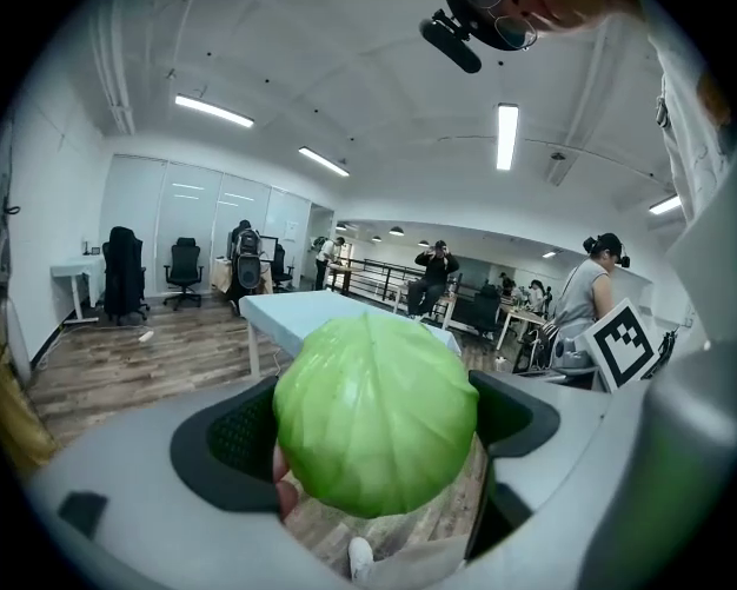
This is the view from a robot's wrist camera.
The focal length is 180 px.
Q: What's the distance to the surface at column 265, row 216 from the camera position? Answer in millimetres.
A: 3331 mm
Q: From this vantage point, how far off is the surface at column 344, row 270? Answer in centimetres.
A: 432.1 cm
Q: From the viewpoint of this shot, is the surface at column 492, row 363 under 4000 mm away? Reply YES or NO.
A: YES
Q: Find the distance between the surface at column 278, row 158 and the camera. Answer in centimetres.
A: 303.9 cm
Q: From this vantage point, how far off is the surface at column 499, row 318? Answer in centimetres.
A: 302.1 cm
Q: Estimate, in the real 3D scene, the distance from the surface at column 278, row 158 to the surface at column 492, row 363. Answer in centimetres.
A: 553.8 cm
